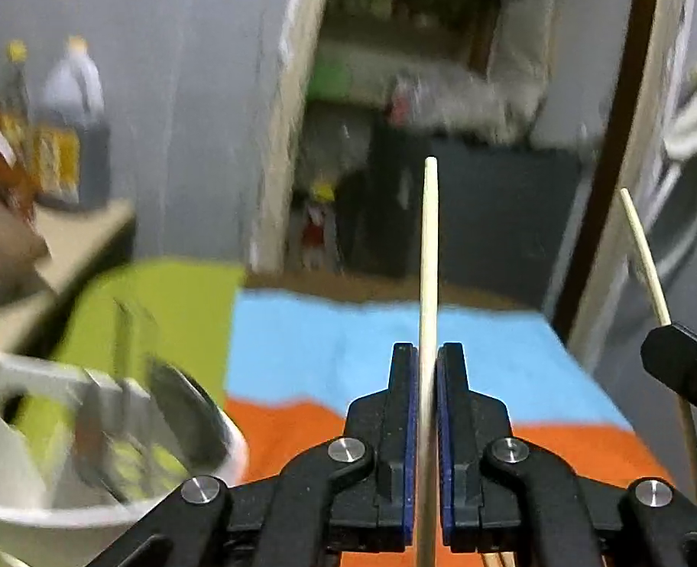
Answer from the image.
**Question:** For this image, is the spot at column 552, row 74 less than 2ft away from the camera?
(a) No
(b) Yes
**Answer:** (a)

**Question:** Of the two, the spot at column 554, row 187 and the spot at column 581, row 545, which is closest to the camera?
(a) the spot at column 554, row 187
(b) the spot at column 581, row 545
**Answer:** (b)

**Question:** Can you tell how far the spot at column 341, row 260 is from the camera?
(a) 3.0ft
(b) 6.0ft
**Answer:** (b)

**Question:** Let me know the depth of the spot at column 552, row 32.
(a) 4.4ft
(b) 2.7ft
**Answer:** (a)

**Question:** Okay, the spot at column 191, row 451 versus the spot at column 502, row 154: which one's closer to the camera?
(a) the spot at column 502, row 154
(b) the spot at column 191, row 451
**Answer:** (b)

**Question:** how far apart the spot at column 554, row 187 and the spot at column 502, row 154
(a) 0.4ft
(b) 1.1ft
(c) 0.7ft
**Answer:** (c)

